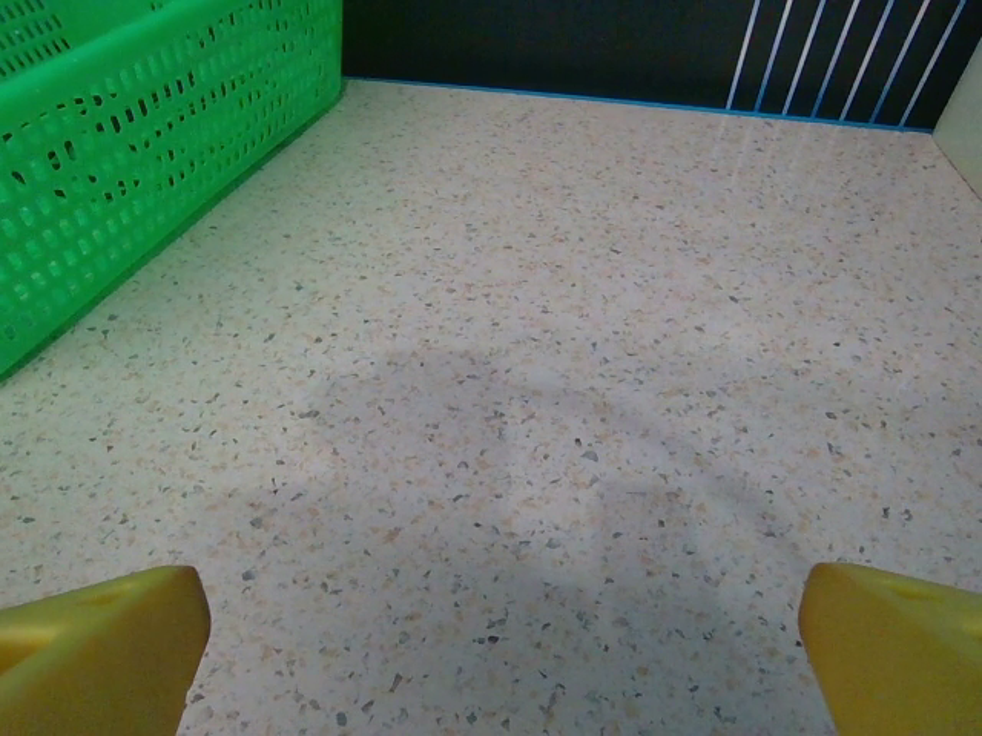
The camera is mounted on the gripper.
### Is the green basket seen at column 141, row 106 found on the right side of the jaws from the camera's view?
no

### In the picture from the camera on the wrist, what's the up/down difference between the green basket and the gripper's direction line? No need to be exact.
Nudge it 6 cm up.

### What's the depth to the green basket? No need to be exact.
About 23 cm.

